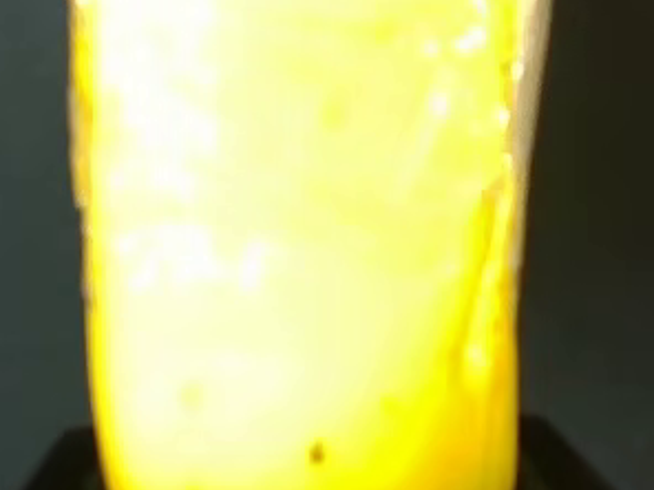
Can you tell how far the spot at pixel [268, 398] is from the camera?
1) 4.3 cm
2) 6.4 cm
3) 9.4 cm
3) 9.4 cm
Distance, the spot at pixel [228, 38] to the spot at pixel [268, 398]?
1) 2.5 cm
2) 1.3 cm
3) 0.7 cm
4) 4.7 cm
1) 2.5 cm
Find the distance between the spot at pixel [131, 347] and the camera.
1) 9.5 cm
2) 18.7 cm
3) 26.2 cm
4) 13.3 cm
1) 9.5 cm
